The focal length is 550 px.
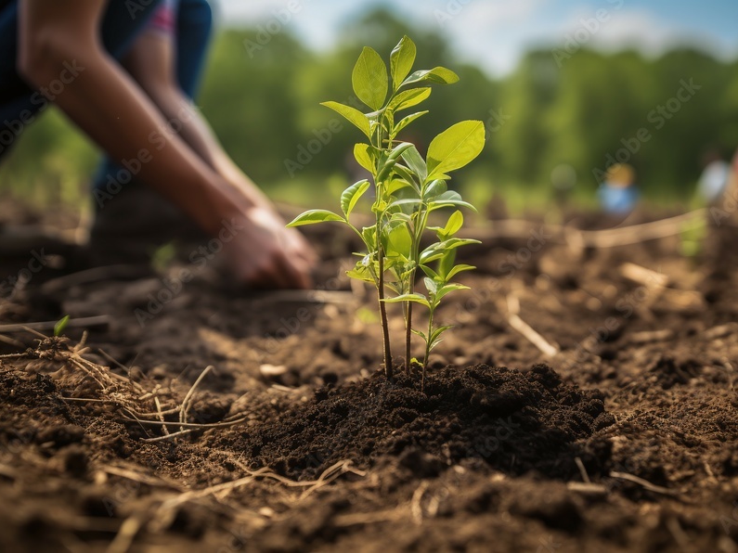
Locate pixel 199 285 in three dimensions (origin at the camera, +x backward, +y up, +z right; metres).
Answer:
(-2.64, -0.04, -0.80)

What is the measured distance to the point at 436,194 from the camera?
1.21m

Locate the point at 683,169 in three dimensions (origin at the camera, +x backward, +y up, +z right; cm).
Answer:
(-1600, 318, 935)

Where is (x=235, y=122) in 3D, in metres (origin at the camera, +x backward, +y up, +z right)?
(-18.25, 5.03, -4.36)

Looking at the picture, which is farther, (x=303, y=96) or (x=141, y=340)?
(x=303, y=96)

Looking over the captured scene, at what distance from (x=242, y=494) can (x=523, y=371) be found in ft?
2.76

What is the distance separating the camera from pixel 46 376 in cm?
144

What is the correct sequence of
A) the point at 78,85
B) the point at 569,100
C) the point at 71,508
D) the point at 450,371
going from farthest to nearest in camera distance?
1. the point at 569,100
2. the point at 78,85
3. the point at 450,371
4. the point at 71,508

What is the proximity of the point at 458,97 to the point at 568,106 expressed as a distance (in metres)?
3.60

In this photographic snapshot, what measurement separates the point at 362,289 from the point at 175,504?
1.96 m

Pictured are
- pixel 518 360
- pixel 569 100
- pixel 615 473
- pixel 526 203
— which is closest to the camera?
pixel 615 473

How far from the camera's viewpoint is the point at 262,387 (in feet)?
5.62

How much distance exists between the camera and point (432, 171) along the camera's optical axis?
1.22 metres

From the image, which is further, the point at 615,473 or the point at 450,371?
the point at 450,371

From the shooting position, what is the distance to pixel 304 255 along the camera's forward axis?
277 cm

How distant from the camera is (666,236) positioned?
4.45m

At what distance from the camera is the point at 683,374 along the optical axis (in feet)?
5.33

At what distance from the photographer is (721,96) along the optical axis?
16.7 meters

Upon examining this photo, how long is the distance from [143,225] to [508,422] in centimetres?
288

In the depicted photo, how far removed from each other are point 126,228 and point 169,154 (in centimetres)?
124

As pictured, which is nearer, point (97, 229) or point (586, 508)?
point (586, 508)

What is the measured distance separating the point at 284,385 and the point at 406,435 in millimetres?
655

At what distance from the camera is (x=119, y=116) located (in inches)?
87.4
